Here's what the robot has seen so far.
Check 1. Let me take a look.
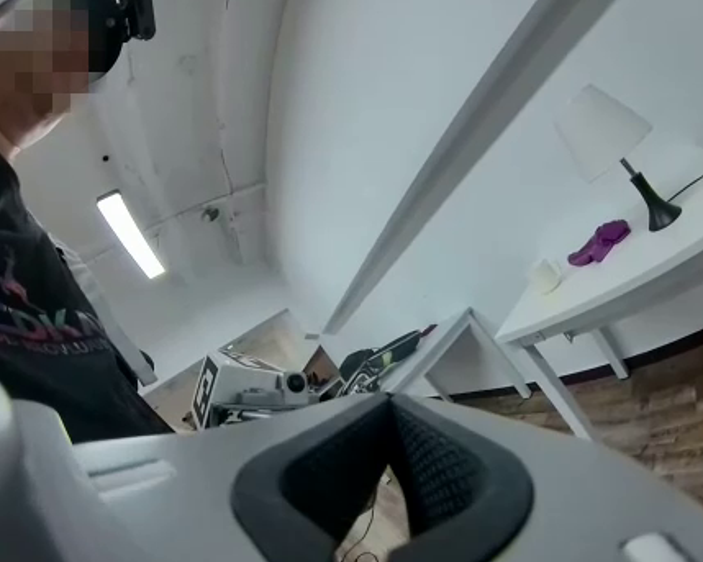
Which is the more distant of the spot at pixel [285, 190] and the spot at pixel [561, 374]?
That's the spot at pixel [285, 190].
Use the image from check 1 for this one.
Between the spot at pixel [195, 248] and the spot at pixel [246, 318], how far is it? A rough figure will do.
They're about 1.2 meters apart.
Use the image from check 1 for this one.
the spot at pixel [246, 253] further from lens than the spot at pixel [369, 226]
Yes
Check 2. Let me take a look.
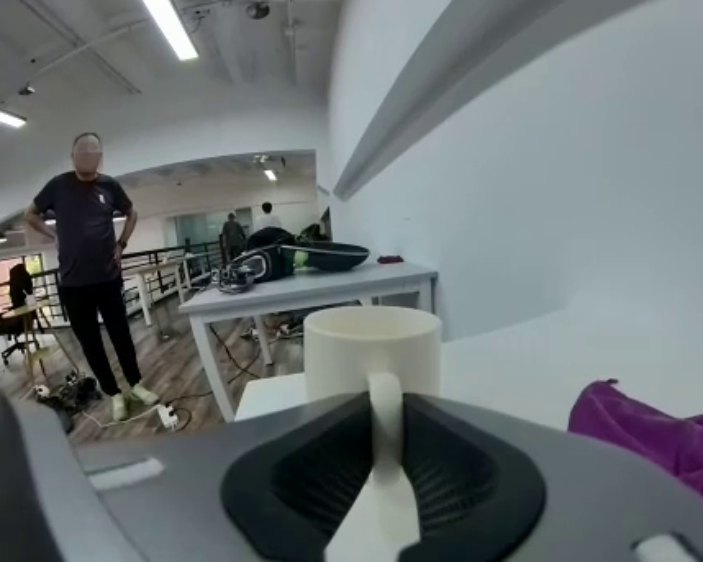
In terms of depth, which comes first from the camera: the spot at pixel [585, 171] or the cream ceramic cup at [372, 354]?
The cream ceramic cup at [372, 354] is the nearer one.
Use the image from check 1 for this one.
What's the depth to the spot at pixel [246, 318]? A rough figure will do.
Its depth is about 3.5 meters.
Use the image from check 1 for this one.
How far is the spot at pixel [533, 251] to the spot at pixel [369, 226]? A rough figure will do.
Straight line: 1.0 meters.
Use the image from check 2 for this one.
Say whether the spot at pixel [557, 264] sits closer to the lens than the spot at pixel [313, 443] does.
No
